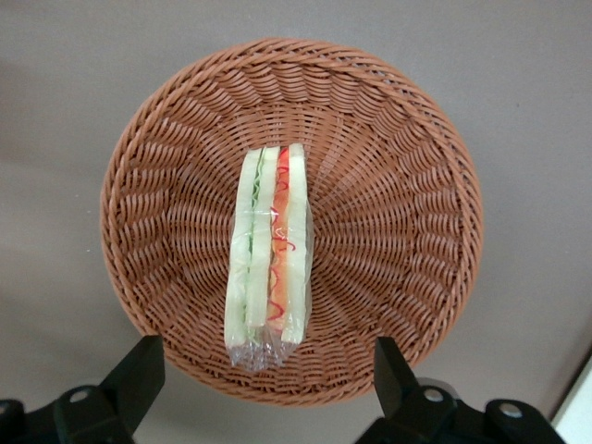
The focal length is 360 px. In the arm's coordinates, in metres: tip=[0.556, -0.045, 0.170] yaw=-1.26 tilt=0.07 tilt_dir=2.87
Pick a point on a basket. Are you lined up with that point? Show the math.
Basket: pixel (395, 198)
Where the gripper would land: (281, 291)
Gap right in the image ≈ 0.089 m
Gap up in the image ≈ 0.042 m
Image right, in the arm's axes = (cos(yaw), sin(yaw)) = (cos(-1.26), sin(-1.26)) = (0.306, -0.952)
Image up, in the arm's axes = (-sin(yaw), cos(yaw)) = (0.952, 0.306)
Move = gap right × image right + gap up × image up = 0.089 × (0.306, -0.952) + 0.042 × (0.952, 0.306) = (0.067, -0.072) m
New position = tip + move = (0.556, -0.045) + (0.067, -0.072) = (0.623, -0.117) m
Distance to move = √(0.067² + (-0.072)²) = 0.098 m
Lined up (within 0.02 m)? 0.098 ≥ 0.02, so no
